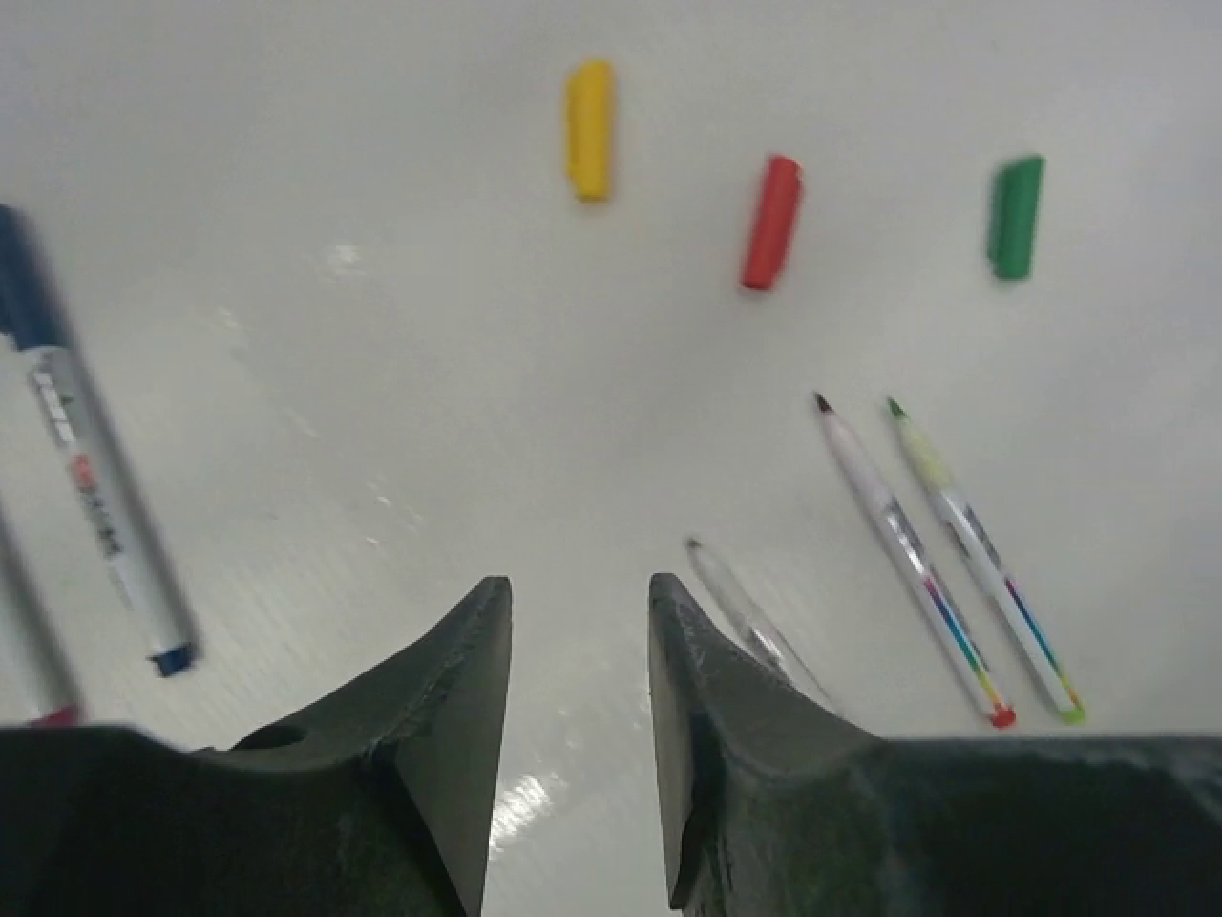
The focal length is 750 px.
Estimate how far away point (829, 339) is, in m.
0.252
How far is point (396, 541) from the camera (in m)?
0.230
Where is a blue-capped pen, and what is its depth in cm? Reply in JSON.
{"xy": [83, 434], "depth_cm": 21.2}
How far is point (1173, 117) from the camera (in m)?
0.273
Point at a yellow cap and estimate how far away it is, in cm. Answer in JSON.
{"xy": [592, 85], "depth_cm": 22.8}
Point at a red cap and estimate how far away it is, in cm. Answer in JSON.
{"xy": [783, 180], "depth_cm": 23.8}
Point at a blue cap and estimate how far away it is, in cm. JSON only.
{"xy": [27, 310], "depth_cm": 20.4}
